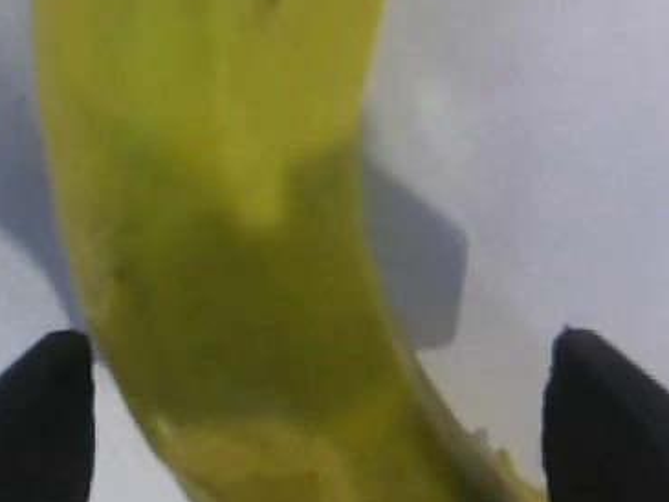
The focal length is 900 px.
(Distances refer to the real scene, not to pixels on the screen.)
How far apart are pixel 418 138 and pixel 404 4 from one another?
0.76 inches

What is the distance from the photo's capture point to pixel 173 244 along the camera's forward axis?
0.089 metres

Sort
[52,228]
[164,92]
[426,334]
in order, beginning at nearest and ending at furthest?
1. [164,92]
2. [52,228]
3. [426,334]

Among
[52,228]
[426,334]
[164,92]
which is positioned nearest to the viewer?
[164,92]

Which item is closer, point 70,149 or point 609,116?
point 70,149

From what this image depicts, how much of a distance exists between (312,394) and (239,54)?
0.039m

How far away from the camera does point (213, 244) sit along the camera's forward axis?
3.52 inches

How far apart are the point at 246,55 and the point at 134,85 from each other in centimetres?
1.1

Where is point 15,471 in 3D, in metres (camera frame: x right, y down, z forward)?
(-0.032, 0.022, 0.092)

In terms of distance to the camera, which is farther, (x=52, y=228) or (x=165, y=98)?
(x=52, y=228)

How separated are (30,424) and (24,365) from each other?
0.013 m

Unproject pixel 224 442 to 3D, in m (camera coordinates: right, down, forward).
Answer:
(-0.012, 0.021, 0.100)

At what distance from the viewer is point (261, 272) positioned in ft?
0.303

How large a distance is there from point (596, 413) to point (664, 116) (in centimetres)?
4.9

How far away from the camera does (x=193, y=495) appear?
0.108m

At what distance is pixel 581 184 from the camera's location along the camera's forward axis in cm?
13.3

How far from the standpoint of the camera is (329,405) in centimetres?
10.1

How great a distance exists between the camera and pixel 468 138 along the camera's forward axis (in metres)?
0.126

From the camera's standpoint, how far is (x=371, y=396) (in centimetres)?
10.3

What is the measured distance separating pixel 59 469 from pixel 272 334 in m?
0.031

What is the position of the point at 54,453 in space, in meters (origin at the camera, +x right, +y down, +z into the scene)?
(-0.031, 0.022, 0.103)

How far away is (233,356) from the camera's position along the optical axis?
3.75 inches
